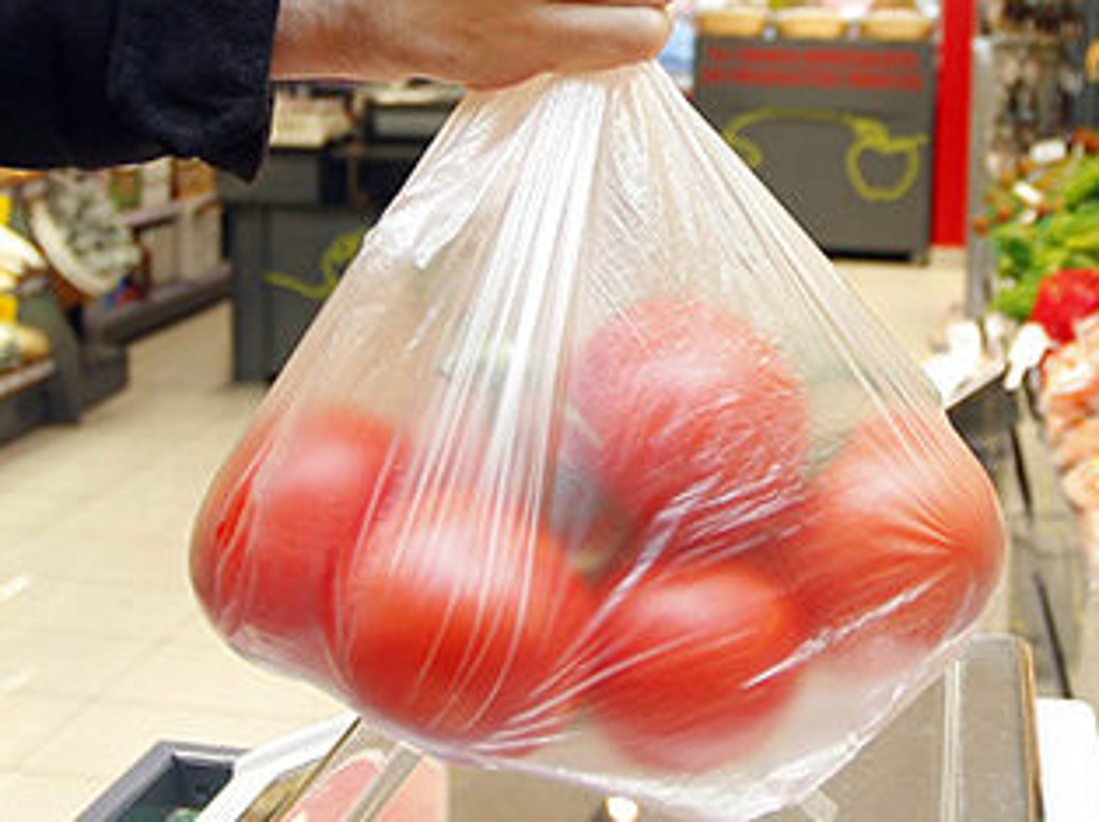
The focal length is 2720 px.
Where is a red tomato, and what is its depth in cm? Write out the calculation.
Position in the image: (288, 529)
Endpoints: (239, 648), (341, 411)
Size in pixels = √((341 − 239)² + (648 − 411)²) = 258 px
Physical size ≈ 8.3 cm
Distance from the camera = focal length × physical size / size in pixels = 2720 × 8.3 / 258 = 87.5 cm
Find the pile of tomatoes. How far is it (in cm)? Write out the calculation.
Position in the image: (600, 550)
Endpoints: (194, 571), (999, 529)
Size in pixels = √((999 − 194)² + (571 − 529)²) = 806 px
Physical size ≈ 25.5 cm
Distance from the camera = focal length × physical size / size in pixels = 2720 × 25.5 / 806 = 86.1 cm
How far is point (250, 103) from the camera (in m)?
0.815
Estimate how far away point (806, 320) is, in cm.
91.5
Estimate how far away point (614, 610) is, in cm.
84.7
